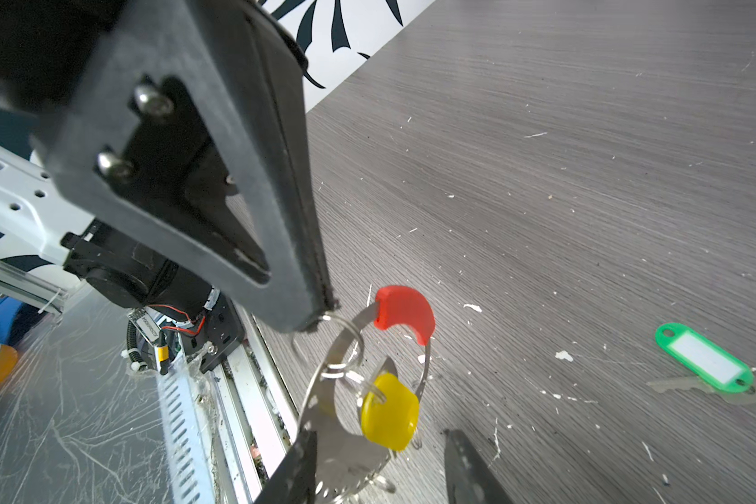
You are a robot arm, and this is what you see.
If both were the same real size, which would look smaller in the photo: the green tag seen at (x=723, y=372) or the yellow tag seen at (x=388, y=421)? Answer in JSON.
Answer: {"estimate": "the green tag"}
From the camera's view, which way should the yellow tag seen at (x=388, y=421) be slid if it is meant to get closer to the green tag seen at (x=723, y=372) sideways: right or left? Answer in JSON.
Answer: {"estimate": "right"}
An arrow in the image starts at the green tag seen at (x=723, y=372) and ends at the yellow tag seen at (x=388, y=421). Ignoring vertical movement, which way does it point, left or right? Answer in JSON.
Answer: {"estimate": "left"}
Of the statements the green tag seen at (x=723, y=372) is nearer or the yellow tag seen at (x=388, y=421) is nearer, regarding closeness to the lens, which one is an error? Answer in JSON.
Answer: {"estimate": "the green tag is nearer"}
